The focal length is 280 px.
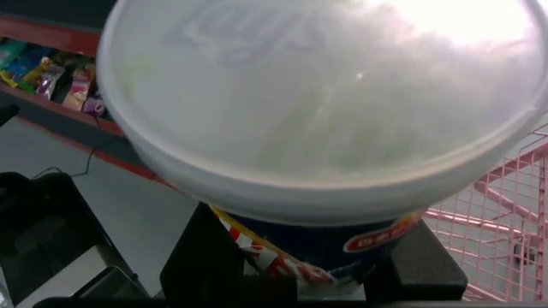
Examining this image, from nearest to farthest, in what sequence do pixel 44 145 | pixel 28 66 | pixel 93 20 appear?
pixel 93 20, pixel 28 66, pixel 44 145

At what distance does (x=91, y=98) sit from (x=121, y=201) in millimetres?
549

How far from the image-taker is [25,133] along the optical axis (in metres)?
1.723

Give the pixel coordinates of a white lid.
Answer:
(316, 94)

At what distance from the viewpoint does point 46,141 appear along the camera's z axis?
1.655m

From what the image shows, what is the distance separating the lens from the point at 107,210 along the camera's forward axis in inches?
52.78

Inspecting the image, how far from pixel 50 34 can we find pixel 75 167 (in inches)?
48.26

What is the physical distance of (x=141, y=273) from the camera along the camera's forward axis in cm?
116.3

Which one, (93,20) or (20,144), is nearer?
(93,20)

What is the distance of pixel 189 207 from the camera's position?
123.1cm

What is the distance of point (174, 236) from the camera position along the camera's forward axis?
1.185 m

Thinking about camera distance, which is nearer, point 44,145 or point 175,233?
point 175,233

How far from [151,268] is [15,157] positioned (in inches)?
47.89

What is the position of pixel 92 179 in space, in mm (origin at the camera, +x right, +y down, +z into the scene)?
(-920, 133, 1438)

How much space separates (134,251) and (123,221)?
161 mm

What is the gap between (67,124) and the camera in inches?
62.38

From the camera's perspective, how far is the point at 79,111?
0.998m

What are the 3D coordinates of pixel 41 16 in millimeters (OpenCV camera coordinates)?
(-427, -254, 520)
